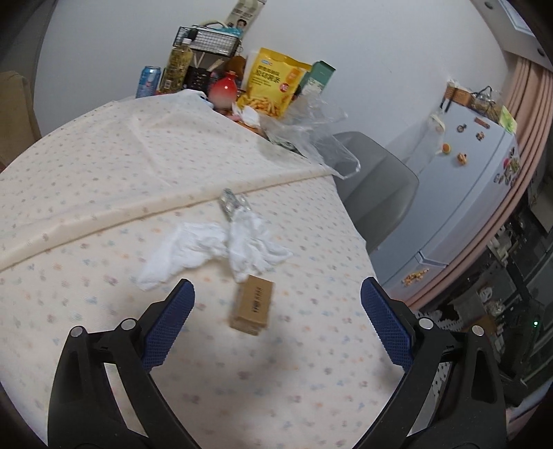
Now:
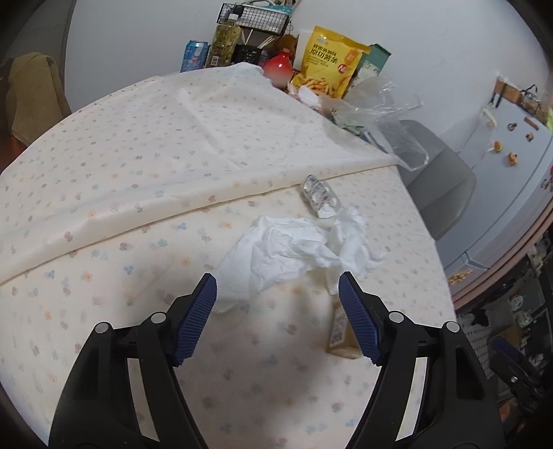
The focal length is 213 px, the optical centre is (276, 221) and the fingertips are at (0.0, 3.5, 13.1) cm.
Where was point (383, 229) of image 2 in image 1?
[301, 231]
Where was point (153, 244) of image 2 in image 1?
[104, 244]
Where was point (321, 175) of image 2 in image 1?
[241, 189]
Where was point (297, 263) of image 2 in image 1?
[200, 254]
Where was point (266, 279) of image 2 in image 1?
[178, 266]
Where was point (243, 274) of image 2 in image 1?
[163, 263]
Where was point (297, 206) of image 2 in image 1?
[215, 214]
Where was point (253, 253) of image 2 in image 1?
[172, 248]
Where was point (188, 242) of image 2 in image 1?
[128, 242]
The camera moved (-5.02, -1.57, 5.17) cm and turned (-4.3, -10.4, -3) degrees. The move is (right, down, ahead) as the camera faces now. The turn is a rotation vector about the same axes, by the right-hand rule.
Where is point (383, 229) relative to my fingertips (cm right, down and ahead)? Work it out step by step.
Same point in image 1: (301, 231)
Lens distortion: too large to triangulate
Estimated depth: about 26.7 cm
Right of the camera: about 14.8 cm
Down from the camera: about 1.1 cm
From the fingertips = (right, down, depth) - fingertips = (14.8, 1.1, 26.7) - (0.0, 3.5, 13.1) = (14.8, -2.4, 13.6) cm
Between the fingers? no
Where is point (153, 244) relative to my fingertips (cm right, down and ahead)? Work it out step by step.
Same point in image 1: (104, 244)
Lens distortion: too large to triangulate
Estimated depth: about 14.2 cm
Right of the camera: about -9.3 cm
Down from the camera: about 1.7 cm
From the fingertips = (right, down, depth) - fingertips = (-9.3, 1.7, 14.2) - (0.0, 3.5, 13.1) = (-9.3, -1.8, 1.1) cm
Between the fingers? no
